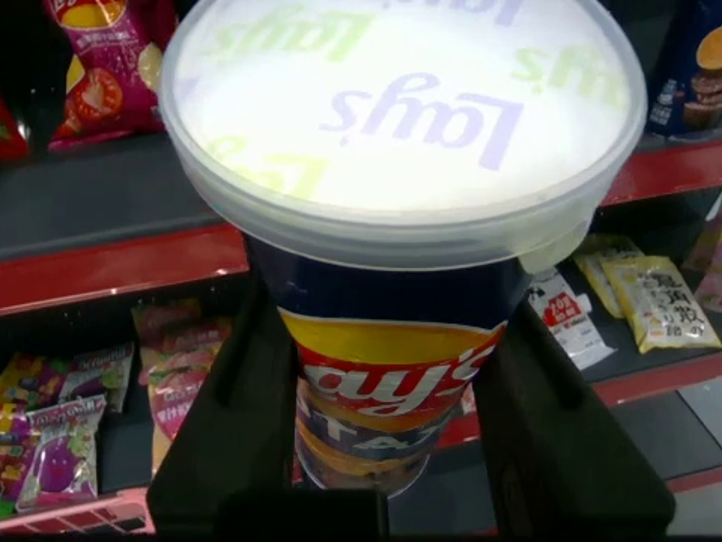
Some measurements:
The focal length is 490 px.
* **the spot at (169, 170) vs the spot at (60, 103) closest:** the spot at (169, 170)
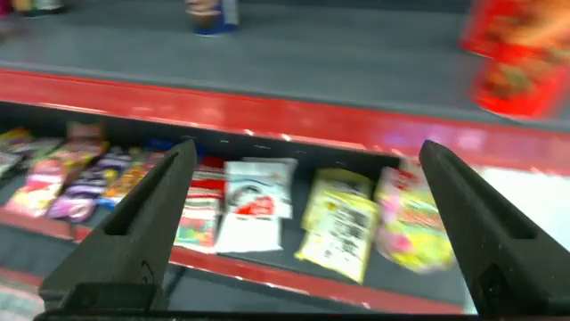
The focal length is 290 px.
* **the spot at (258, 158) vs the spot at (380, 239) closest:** the spot at (380, 239)
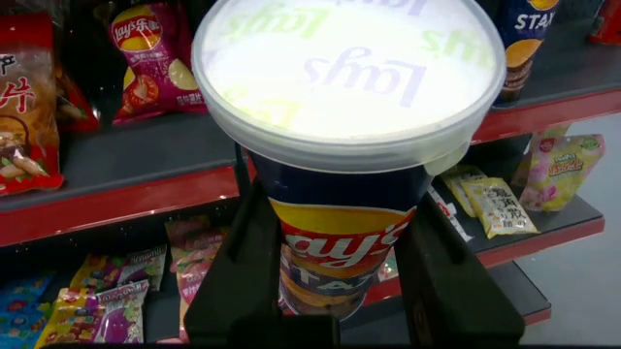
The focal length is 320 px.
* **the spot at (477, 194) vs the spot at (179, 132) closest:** the spot at (179, 132)
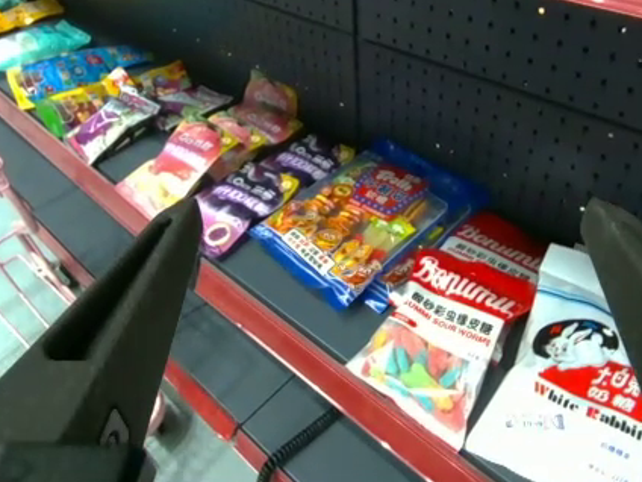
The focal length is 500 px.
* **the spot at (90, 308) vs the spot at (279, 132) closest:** the spot at (90, 308)
